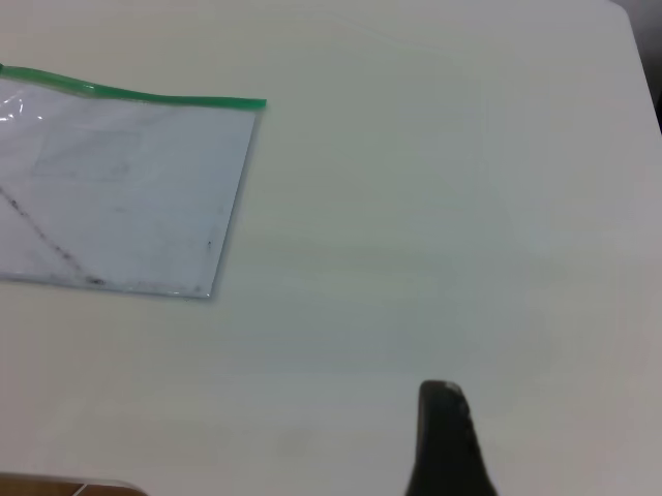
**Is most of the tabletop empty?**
Yes, most of the tabletop is empty.

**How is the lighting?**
The scene is evenly lit, with soft light and no harsh shadows.

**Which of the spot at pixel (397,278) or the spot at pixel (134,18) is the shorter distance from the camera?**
the spot at pixel (397,278)

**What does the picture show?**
A clear plastic bag with a green strip along its top edge lies at the left of a mostly empty pale surface, with a black gripper tip at the bottom.

